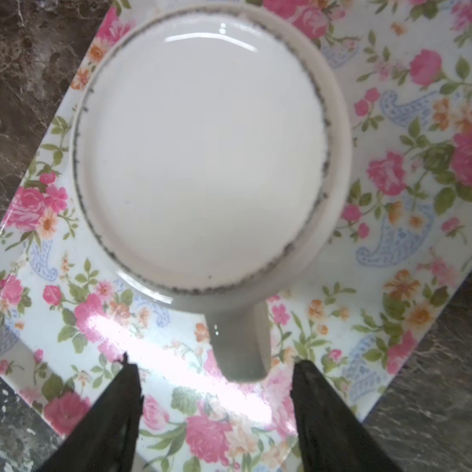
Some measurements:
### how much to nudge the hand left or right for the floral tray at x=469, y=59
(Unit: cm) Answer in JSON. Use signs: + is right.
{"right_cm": 12.0}

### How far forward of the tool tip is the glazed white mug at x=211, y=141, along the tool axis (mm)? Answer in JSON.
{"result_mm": 13}

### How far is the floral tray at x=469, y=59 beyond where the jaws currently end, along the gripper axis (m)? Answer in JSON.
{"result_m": 0.087}

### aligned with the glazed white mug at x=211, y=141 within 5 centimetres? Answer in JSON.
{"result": false}

